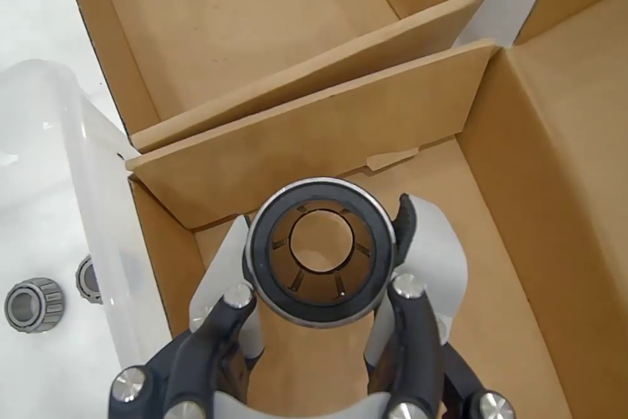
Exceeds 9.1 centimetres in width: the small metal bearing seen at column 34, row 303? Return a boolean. false
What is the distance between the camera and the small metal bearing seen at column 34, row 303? The depth is 19.7 centimetres.
